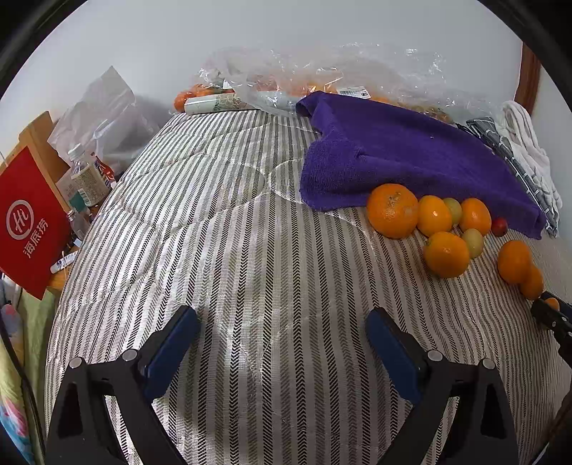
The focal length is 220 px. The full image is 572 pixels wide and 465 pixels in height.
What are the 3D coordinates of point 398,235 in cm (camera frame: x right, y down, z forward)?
(8.0, -0.9, 13.8)

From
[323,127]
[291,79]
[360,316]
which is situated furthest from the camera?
[291,79]

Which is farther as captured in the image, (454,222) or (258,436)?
(454,222)

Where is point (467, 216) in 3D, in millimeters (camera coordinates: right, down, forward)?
(164, -28, 142)

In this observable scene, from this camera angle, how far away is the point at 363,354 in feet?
0.327

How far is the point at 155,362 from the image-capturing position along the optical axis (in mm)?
64

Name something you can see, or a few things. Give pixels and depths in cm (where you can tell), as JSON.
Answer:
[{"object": "red bag", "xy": [25, 222]}, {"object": "towel", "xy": [404, 157], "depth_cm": 21.6}]

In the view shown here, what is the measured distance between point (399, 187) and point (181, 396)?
0.611 ft

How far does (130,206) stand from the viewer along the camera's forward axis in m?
0.165

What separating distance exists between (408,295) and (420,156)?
0.208m

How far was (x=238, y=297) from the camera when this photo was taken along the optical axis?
120 mm

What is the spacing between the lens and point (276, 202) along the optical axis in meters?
0.166

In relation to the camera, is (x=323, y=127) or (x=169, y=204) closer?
(x=169, y=204)

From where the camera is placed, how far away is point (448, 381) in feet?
0.157

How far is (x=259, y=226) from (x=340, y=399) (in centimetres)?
11.8

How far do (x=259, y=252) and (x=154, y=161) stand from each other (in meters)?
0.187

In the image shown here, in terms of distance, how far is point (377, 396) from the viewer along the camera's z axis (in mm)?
85

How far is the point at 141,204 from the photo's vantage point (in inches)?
6.57
